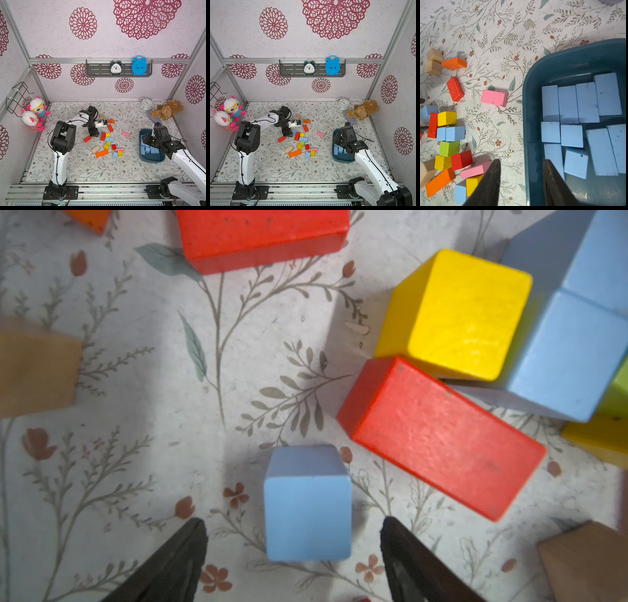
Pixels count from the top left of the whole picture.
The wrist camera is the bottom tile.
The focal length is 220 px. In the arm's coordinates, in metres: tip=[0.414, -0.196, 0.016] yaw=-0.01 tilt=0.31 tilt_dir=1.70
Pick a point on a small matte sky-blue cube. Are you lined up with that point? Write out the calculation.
Small matte sky-blue cube: at (307, 509)
Going straight down, the gripper lands at: (298, 528)
Error right in the picture ~ 0.004 m
Error up in the picture ~ 0.019 m
Picture right, in the arm's axes = (cos(yaw), sin(yaw)) = (cos(-0.01), sin(-0.01)) = (1.000, -0.010)
Picture up, in the arm's axes = (-sin(yaw), cos(yaw)) = (0.010, 1.000)
Move = error right * picture right + error up * picture up = 0.004 * (1.000, -0.010) + 0.019 * (0.010, 1.000) = (0.004, 0.019) m
Goal = tip + move = (0.414, -0.196) + (0.004, 0.019) = (0.418, -0.177) m
Length of the move = sqrt(0.004**2 + 0.019**2) = 0.019 m
Lined up (within 0.02 m)? 0.019 < 0.02, so yes
